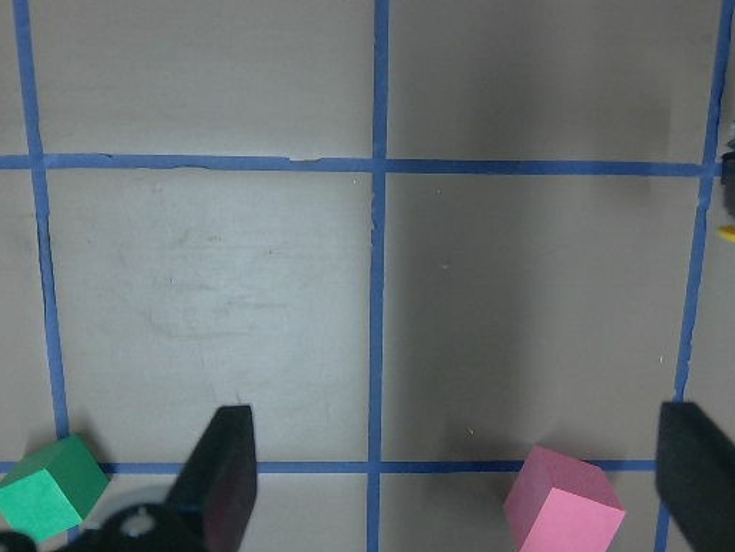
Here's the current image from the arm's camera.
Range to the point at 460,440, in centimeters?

52.5

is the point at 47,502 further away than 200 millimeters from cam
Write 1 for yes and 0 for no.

1

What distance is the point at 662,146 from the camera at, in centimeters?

46.3

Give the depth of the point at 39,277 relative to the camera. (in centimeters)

49.4

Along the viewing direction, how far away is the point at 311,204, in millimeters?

478

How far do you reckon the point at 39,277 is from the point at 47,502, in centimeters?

15.7

